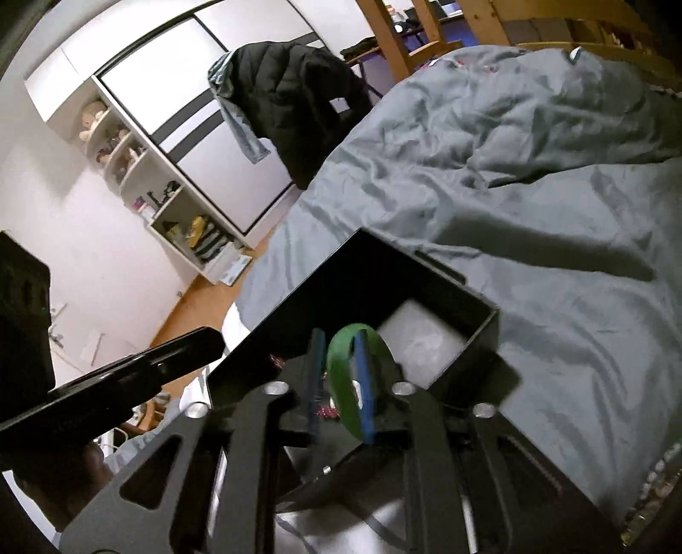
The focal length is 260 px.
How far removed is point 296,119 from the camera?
3.408 feet

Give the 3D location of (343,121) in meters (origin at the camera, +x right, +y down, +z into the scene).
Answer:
(0.010, -0.777, 1.177)

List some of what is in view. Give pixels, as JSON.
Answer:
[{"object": "beaded bracelet", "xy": [656, 472]}, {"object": "green bangle", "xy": [345, 365]}]

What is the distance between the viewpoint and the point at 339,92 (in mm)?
942

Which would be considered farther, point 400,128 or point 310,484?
point 400,128

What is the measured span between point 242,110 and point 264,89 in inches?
7.90

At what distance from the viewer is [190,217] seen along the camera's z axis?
182.6cm

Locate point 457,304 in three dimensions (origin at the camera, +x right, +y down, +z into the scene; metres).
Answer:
(0.066, 0.017, 0.140)

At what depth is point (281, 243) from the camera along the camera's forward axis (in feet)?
1.149

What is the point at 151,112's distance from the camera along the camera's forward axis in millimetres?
1199

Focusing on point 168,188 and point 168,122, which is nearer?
point 168,122

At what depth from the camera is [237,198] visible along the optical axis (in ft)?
5.881

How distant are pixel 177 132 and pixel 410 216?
74.79 inches

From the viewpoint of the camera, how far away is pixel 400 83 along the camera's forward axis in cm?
33.3

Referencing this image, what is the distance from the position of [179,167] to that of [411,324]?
6.191 feet

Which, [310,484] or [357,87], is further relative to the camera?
[357,87]

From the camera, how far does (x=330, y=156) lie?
14.98 inches

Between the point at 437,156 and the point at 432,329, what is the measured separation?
0.644ft
